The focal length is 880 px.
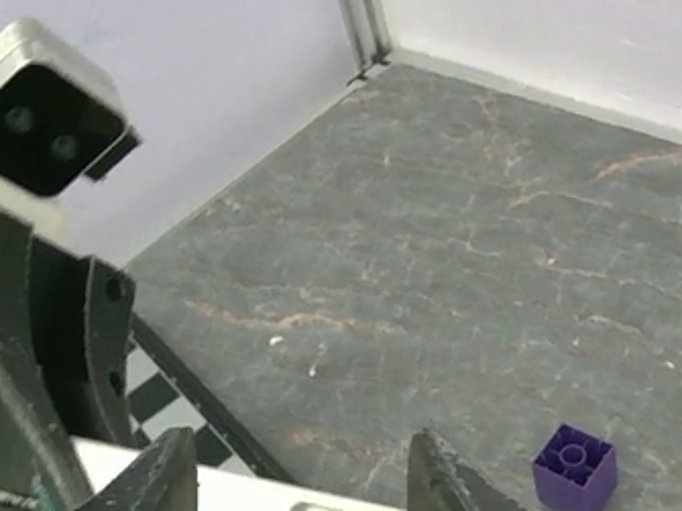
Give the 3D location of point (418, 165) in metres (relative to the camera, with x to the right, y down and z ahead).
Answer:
(0.064, -0.074, 0.757)

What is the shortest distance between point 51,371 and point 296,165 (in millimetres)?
560

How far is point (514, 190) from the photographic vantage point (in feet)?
2.30

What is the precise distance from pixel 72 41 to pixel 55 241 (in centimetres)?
50.7

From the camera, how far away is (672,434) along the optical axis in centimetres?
50.4

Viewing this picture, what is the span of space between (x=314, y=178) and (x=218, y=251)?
0.11 m

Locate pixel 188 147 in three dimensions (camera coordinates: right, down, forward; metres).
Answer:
(-0.148, -0.102, 0.857)

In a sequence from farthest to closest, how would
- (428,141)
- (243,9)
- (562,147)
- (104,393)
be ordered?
(243,9) > (428,141) > (562,147) > (104,393)

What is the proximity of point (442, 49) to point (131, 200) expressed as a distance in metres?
0.34

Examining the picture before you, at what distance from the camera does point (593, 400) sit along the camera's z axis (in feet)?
1.76

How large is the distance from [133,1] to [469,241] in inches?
14.06

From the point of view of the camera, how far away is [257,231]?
75.0cm

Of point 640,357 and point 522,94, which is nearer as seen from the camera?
point 640,357

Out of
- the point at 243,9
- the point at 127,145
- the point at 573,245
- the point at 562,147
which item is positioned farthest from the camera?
the point at 243,9

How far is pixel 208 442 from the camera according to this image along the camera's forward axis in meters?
0.56

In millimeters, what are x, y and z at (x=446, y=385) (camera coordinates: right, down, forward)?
(69, 86, 572)

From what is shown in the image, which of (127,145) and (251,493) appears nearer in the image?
(251,493)

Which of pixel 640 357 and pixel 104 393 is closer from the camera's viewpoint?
pixel 104 393

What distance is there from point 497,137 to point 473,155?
0.03m

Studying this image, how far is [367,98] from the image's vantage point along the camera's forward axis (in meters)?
0.86

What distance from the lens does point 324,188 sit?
0.77m

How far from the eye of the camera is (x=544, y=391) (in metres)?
0.55

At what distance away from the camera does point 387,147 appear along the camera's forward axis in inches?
31.07
